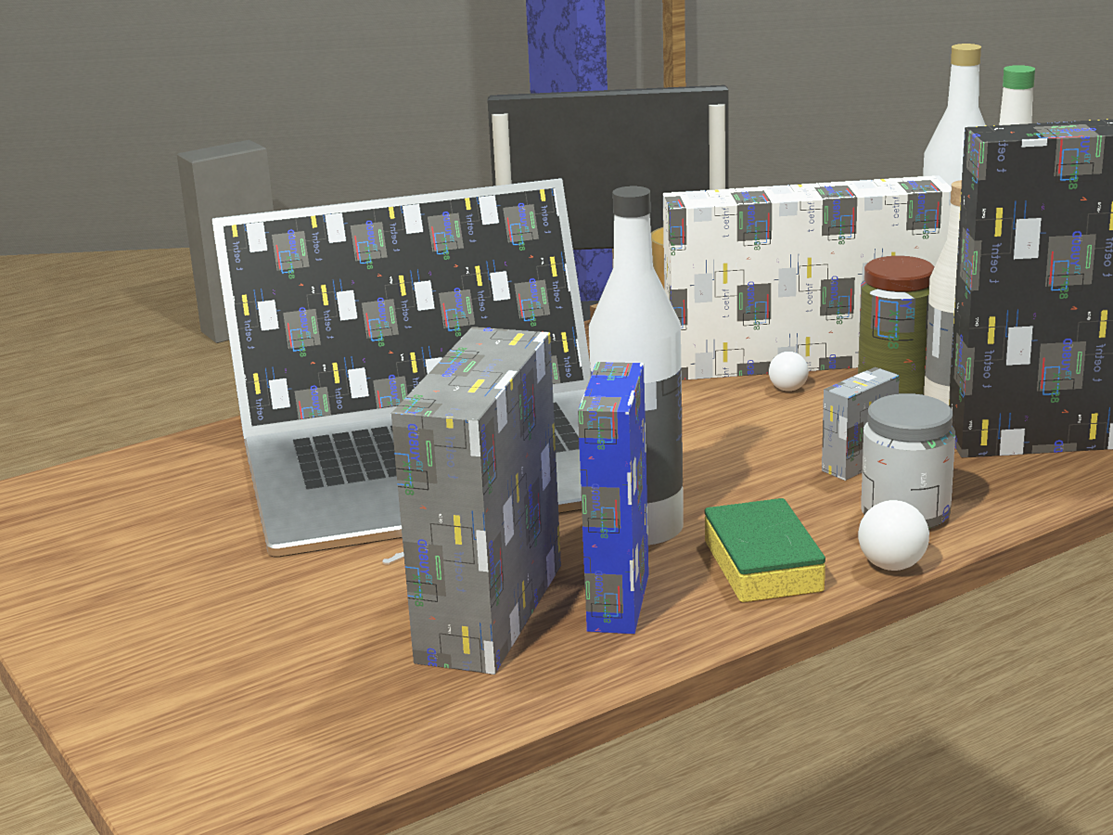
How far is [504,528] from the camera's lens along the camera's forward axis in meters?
1.277

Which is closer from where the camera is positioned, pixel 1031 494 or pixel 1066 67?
pixel 1031 494

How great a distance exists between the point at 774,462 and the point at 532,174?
1.543 meters

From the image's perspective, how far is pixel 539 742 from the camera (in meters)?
1.214

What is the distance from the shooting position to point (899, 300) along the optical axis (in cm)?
164.9

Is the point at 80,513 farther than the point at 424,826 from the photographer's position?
No

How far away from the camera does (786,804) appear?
8.258 feet

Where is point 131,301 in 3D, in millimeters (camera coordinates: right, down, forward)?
(-1143, -310, 4608)

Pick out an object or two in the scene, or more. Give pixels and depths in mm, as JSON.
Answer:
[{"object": "sponge", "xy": [764, 550], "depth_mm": 1378}]

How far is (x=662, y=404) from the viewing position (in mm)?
1413

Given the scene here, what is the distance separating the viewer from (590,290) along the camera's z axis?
4369 millimetres

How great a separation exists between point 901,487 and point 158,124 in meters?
3.810

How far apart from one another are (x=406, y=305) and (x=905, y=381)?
0.498 m

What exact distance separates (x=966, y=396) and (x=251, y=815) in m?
0.767

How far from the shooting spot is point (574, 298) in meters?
1.744

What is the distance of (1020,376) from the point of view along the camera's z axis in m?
1.556

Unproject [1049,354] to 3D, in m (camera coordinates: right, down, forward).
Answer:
(0.445, -0.057, 1.548)

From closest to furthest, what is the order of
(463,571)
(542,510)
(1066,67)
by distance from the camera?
(463,571) → (542,510) → (1066,67)
